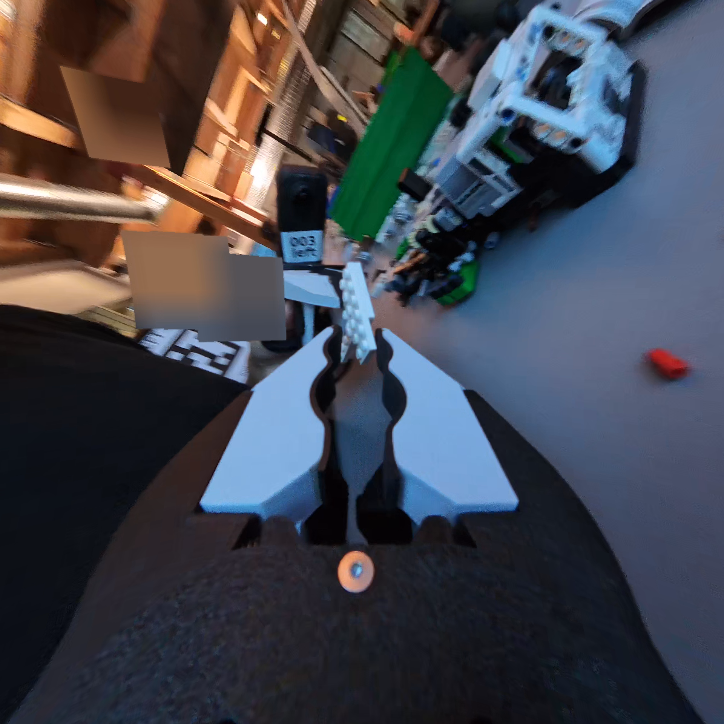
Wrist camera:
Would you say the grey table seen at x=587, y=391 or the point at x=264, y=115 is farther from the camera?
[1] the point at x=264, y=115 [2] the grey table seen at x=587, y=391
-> 1
